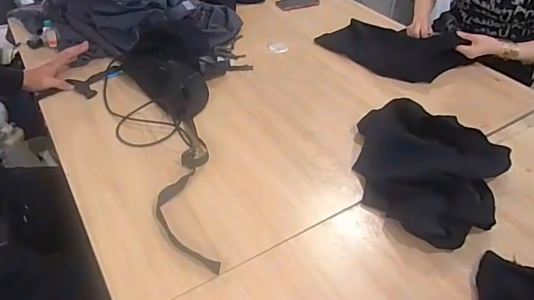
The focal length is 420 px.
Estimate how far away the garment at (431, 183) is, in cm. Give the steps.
Opposite edges: (358, 132), (495, 206)
Actual size ≈ 32.3 cm
Apparent size = √((495 - 358)² + (206 - 132)²) = 156 px
Depth = focal length × actual size / apparent size = 420 × 32.3 / 156 = 87.0 cm
